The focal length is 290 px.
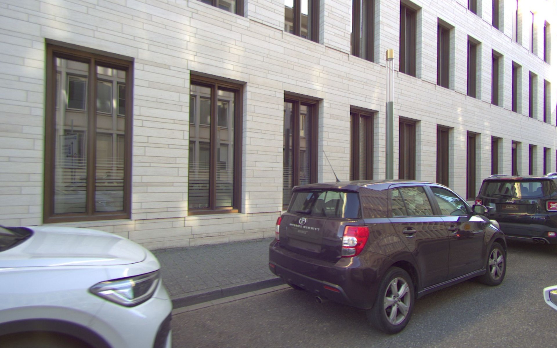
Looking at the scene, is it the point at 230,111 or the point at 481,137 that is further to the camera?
the point at 481,137

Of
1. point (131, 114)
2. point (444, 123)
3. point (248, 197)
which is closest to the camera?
point (131, 114)

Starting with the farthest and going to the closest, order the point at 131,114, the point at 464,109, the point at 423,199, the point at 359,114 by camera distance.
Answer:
the point at 464,109 → the point at 359,114 → the point at 131,114 → the point at 423,199

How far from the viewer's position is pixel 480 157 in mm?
13432

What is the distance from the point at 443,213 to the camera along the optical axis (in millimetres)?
3618

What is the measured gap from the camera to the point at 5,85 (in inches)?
178

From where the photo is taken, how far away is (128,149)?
5648 mm

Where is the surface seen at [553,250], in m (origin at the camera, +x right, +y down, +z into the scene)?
(5.89, 1.55, 6.16)

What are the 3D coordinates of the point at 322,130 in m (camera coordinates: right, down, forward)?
(1.19, -1.24, 8.10)

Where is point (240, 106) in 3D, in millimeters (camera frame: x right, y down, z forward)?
(-972, -1616, 6883)

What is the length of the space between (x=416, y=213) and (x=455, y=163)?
10.3 m

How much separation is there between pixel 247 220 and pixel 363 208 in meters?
4.29

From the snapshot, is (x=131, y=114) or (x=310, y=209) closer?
(x=310, y=209)

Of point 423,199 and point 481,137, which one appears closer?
point 423,199

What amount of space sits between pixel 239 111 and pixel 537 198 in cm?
664

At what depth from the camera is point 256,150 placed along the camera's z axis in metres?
6.96

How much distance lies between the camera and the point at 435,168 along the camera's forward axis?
11.8 metres

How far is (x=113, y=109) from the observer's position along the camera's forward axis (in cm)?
1005

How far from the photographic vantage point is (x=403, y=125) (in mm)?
11107

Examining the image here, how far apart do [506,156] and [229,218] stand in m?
15.7

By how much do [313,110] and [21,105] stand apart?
637cm

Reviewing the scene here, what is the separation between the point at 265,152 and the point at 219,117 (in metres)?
2.14

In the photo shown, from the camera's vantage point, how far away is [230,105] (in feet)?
23.6
